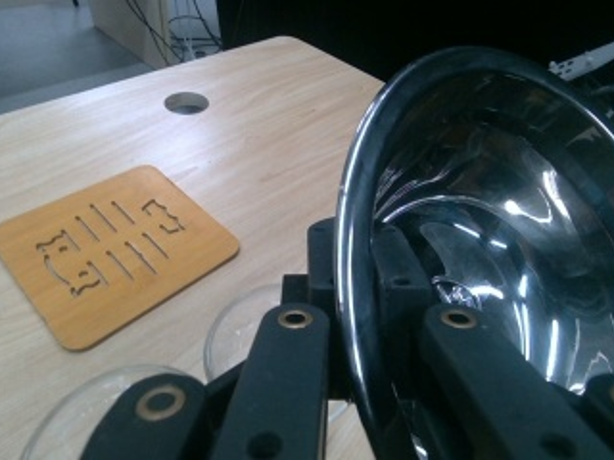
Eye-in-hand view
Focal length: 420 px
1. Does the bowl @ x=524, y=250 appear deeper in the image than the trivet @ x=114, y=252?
No
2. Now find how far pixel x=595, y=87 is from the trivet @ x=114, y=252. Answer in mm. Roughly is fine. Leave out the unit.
417
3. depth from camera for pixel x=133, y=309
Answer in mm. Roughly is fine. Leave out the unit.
284
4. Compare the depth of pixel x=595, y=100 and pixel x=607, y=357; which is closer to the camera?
pixel x=607, y=357
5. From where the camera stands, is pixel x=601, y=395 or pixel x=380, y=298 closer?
pixel x=601, y=395
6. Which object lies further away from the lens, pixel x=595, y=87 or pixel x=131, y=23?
pixel x=131, y=23
